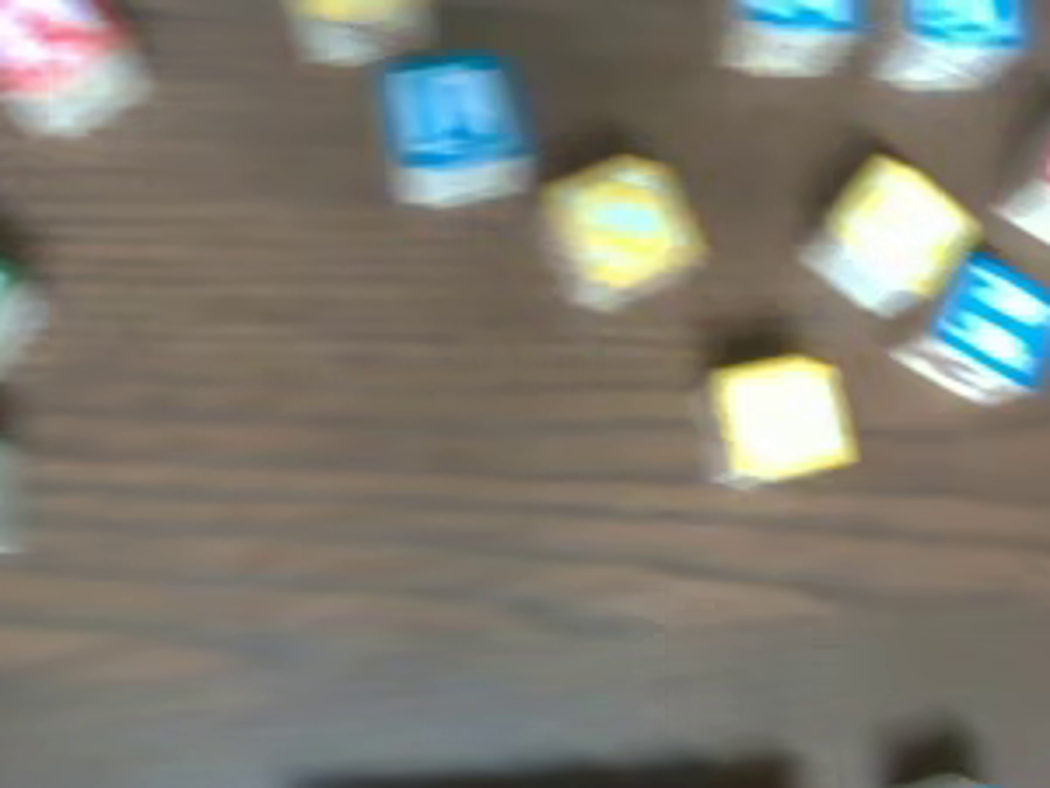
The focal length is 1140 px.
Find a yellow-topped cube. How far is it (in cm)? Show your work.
Position in the image: (621, 222)
Edges: (557, 257), (685, 201)
Span in pixels = sqrt((685 - 557)**2 + (257 - 201)**2) = 140 px
Real span ~ 4.0 cm
Depth = focal length * real span / span in pixels = 1140 * 4.0 / 140 = 32.6 cm
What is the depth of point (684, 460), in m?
0.351
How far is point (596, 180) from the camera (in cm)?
31.9
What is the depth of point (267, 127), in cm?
33.4
